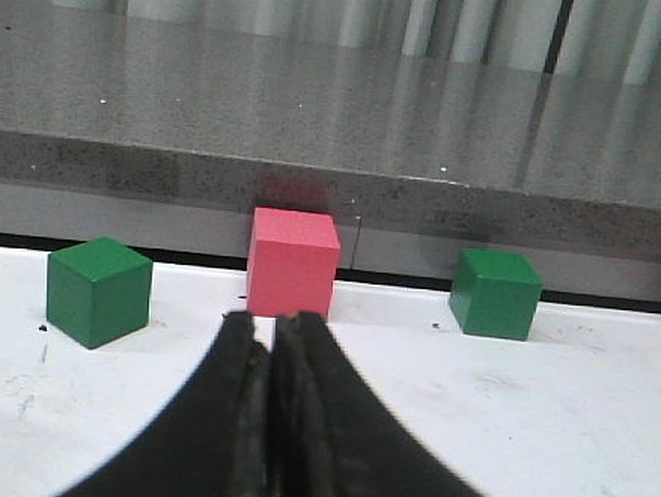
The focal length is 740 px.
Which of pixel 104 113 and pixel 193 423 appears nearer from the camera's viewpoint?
pixel 193 423

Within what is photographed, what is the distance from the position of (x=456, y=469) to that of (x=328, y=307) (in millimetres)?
172

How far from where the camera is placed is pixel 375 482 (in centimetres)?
7.4

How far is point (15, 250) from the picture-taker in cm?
55.7

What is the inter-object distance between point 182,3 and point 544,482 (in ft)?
2.853

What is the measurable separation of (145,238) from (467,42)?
66.0cm

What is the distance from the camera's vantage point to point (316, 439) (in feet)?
0.280

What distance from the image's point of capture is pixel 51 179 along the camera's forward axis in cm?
54.7

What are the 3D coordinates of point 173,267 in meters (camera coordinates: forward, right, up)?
(0.574, -0.123, -0.015)

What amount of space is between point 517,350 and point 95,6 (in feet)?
2.691

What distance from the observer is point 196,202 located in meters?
0.566

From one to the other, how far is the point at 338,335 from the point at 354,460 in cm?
45.0

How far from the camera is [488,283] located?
1.773 ft

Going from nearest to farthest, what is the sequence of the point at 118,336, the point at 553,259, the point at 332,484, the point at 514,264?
the point at 332,484
the point at 118,336
the point at 514,264
the point at 553,259

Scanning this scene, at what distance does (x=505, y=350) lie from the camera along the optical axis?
0.548m

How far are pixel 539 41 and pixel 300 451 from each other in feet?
3.779

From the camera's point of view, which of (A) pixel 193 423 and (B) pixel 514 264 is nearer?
(A) pixel 193 423

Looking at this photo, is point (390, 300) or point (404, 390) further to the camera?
point (390, 300)

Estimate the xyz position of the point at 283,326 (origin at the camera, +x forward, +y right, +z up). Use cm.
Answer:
(12.1, -0.8, -1.3)

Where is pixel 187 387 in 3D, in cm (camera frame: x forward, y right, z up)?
(9.6, -1.8, -1.8)

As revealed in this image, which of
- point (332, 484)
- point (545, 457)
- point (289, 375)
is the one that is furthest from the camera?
point (545, 457)

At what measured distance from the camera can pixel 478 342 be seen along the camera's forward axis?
55.0 centimetres

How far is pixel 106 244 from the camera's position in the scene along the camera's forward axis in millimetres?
484
